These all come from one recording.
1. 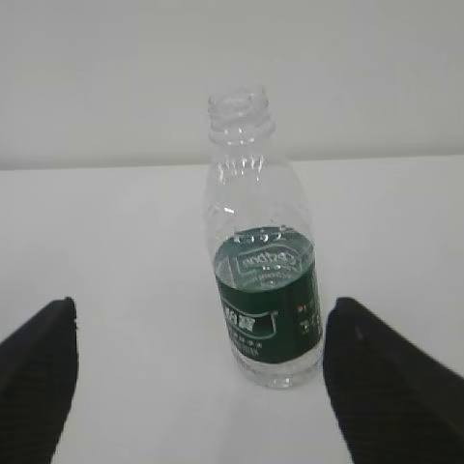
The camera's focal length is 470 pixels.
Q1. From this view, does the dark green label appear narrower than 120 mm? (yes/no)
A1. Yes

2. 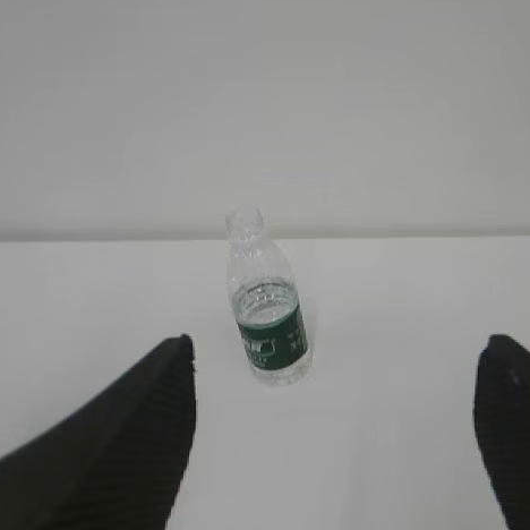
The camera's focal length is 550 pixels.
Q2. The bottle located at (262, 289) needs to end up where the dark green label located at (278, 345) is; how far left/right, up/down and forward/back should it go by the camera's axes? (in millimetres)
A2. right: 11, down: 52 and forward: 24

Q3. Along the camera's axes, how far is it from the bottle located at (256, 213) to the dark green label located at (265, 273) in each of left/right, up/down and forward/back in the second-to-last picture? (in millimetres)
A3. right: 5, down: 32 and forward: 5

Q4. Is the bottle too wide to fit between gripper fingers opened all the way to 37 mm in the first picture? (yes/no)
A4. Yes

